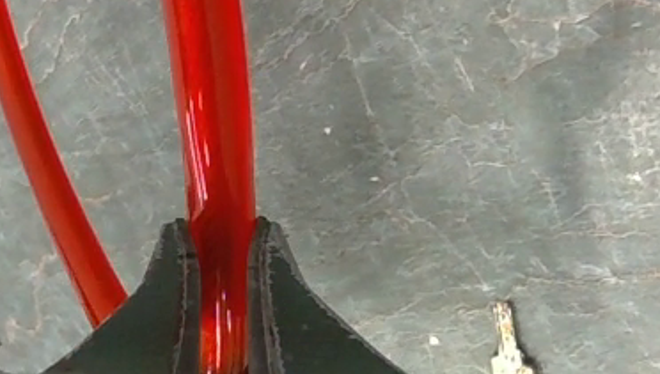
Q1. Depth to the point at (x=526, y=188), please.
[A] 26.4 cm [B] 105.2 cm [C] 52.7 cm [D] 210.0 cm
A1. A

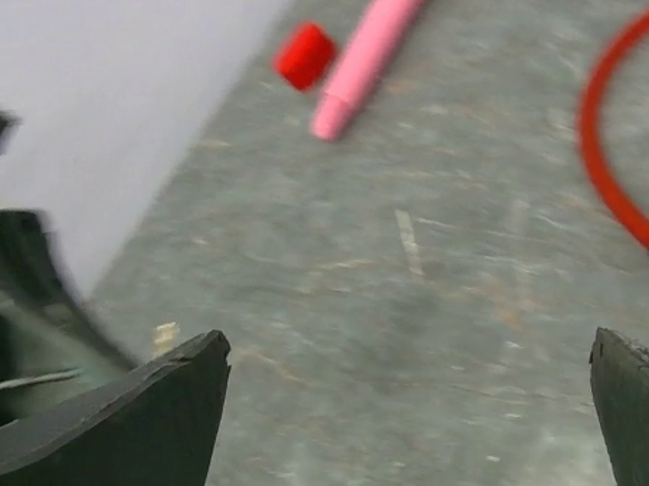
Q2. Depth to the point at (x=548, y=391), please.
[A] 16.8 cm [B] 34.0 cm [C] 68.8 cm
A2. B

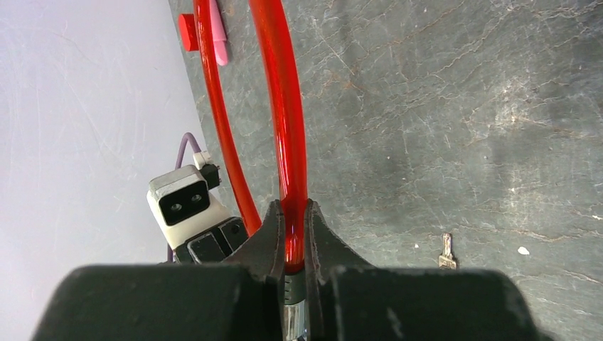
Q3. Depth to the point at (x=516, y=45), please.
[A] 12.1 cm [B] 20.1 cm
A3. B

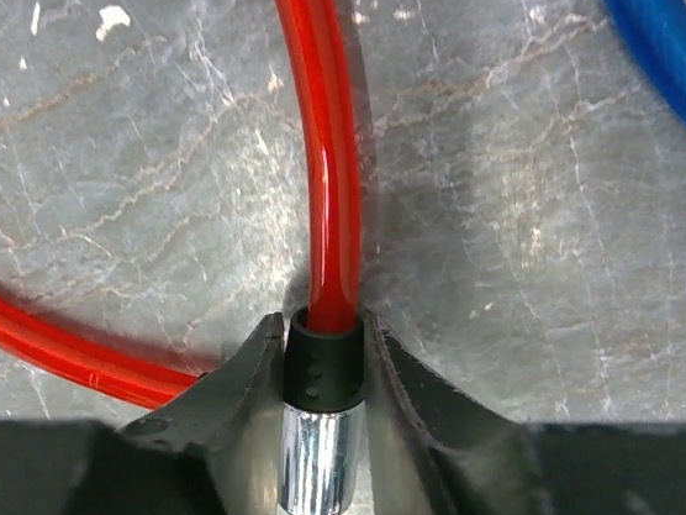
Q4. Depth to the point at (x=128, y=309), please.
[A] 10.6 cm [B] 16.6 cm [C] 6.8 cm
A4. B

